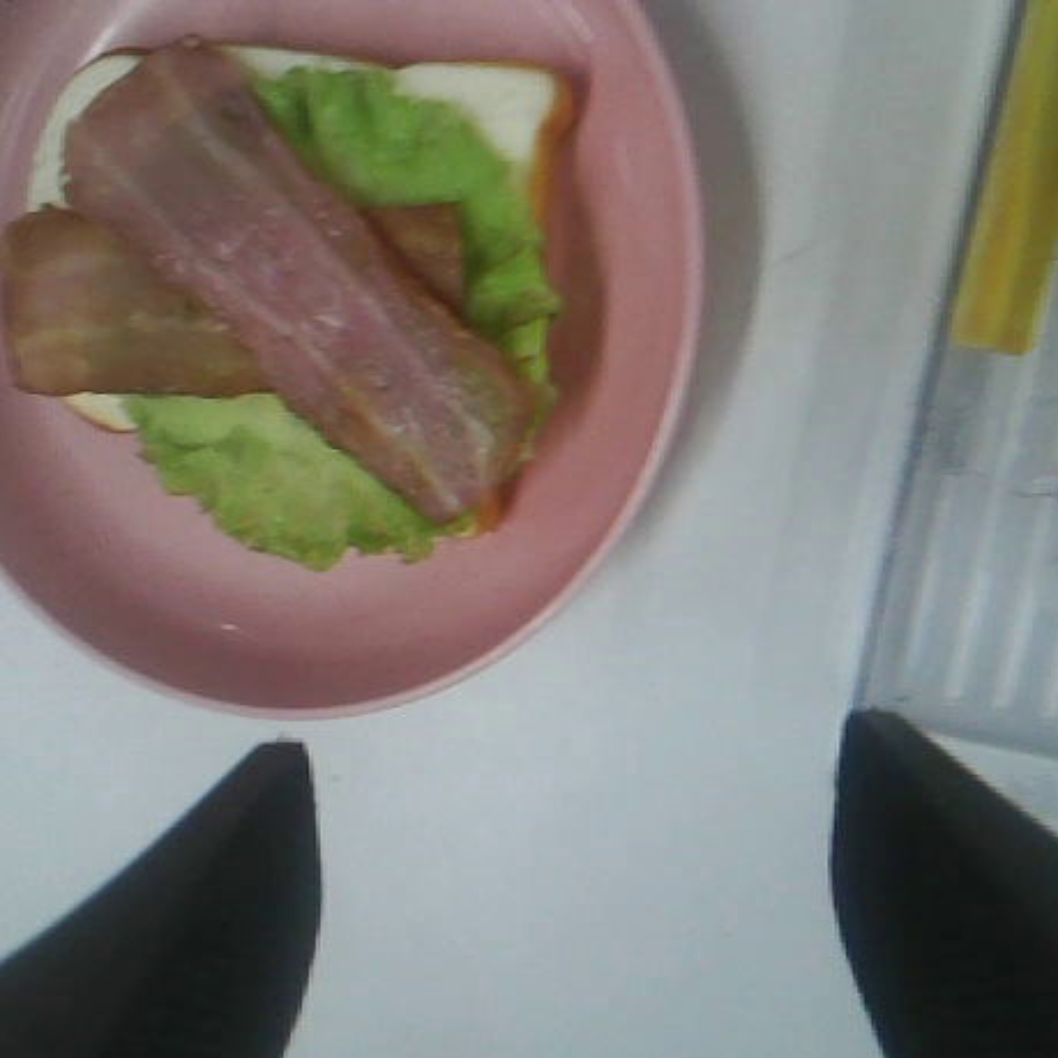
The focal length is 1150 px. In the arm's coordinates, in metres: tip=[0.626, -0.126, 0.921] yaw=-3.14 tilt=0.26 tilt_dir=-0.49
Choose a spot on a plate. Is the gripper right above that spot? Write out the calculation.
Plate: at (227, 623)
Where the gripper would land: (695, 471)
Offset right in the picture ≈ -0.121 m
Offset up in the picture ≈ -0.046 m
Picture right, in the arm's axes = (cos(yaw), sin(yaw)) = (cos(-3.14), sin(-3.14)) = (-1.000, -0.002)
Picture up, in the arm's axes = (-sin(yaw), cos(yaw)) = (0.002, -1.000)
Move = offset right × picture right + offset up × picture up = -0.121 × (-1.000, -0.002) + (-0.046) × (0.002, -1.000) = (0.121, 0.046) m
New position = tip + move = (0.626, -0.126) + (0.121, 0.046) = (0.747, -0.080) m
Distance to move = √(0.121² + 0.046²) = 0.129 m
Lined up (within 0.02 m)? 0.129 ≥ 0.02, so no
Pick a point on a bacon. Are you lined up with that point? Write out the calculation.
Bacon: at (176, 160)
Where the gripper would land: (695, 471)
Offset right in the picture ≈ -0.122 m
Offset up in the picture ≈ 0.071 m
Picture right, in the arm's axes = (cos(yaw), sin(yaw)) = (cos(-3.14), sin(-3.14)) = (-1.000, -0.002)
Picture up, in the arm's axes = (-sin(yaw), cos(yaw)) = (0.002, -1.000)
Move = offset right × picture right + offset up × picture up = -0.122 × (-1.000, -0.002) + 0.071 × (0.002, -1.000) = (0.122, -0.071) m
New position = tip + move = (0.626, -0.126) + (0.122, -0.071) = (0.748, -0.197) m
Distance to move = √(0.122² + (-0.071)²) = 0.141 m
Lined up (within 0.02 m)? 0.141 ≥ 0.02, so no
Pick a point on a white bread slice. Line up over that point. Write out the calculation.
White bread slice: at (519, 104)
Where the gripper would land: (695, 471)
Offset right in the picture ≈ -0.042 m
Offset up in the picture ≈ 0.085 m
Picture right, in the arm's axes = (cos(yaw), sin(yaw)) = (cos(-3.14), sin(-3.14)) = (-1.000, -0.002)
Picture up, in the arm's axes = (-sin(yaw), cos(yaw)) = (0.002, -1.000)
Move = offset right × picture right + offset up × picture up = -0.042 × (-1.000, -0.002) + 0.085 × (0.002, -1.000) = (0.042, -0.085) m
New position = tip + move = (0.626, -0.126) + (0.042, -0.085) = (0.668, -0.211) m
Distance to move = √(0.042² + (-0.085)²) = 0.095 m
Already lined up (within 0.02 m)? 0.095 ≥ 0.02, so no
